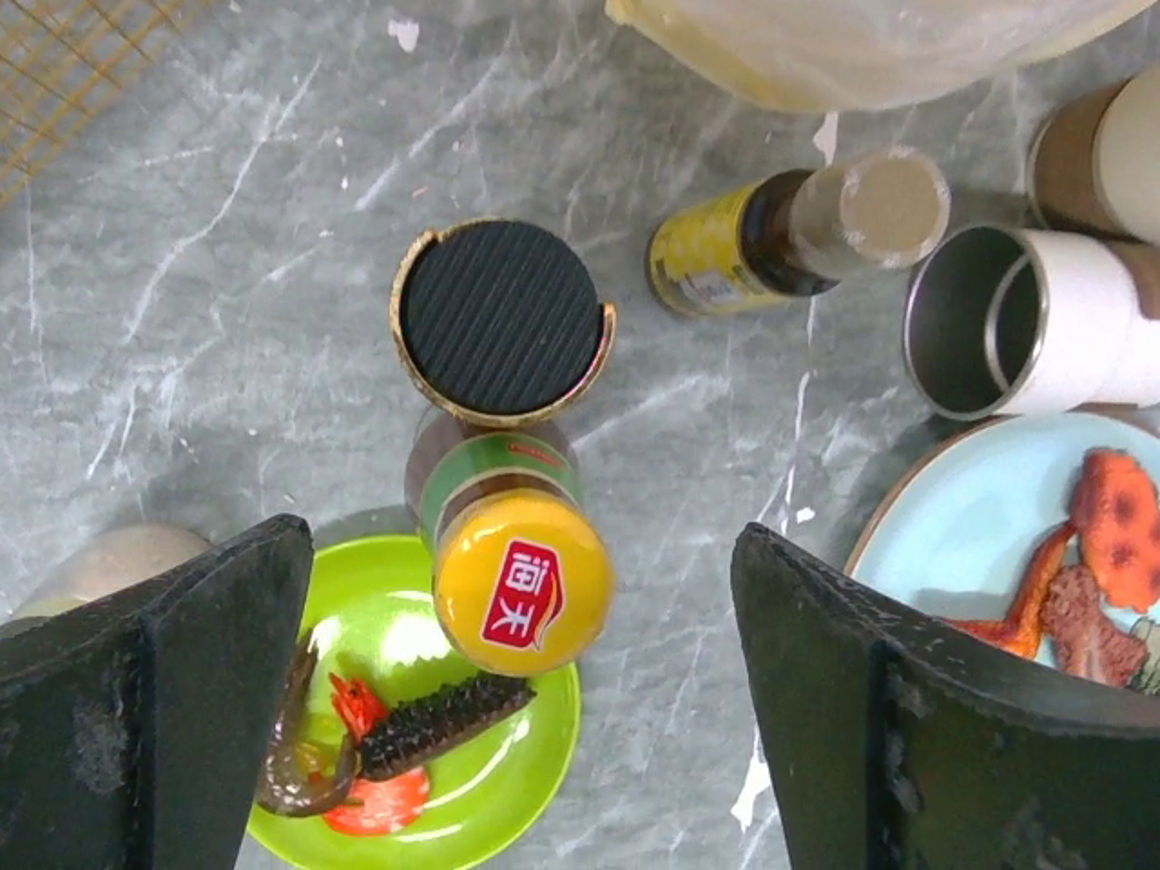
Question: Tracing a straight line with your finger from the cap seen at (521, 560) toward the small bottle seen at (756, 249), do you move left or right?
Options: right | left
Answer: right

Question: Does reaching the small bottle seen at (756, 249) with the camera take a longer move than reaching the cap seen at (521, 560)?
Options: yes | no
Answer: yes

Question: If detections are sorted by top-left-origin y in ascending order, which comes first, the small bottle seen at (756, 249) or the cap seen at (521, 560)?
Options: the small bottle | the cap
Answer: the small bottle

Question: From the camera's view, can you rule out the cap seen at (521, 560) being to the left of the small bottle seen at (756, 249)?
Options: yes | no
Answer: no

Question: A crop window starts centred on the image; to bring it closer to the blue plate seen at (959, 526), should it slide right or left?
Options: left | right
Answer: right

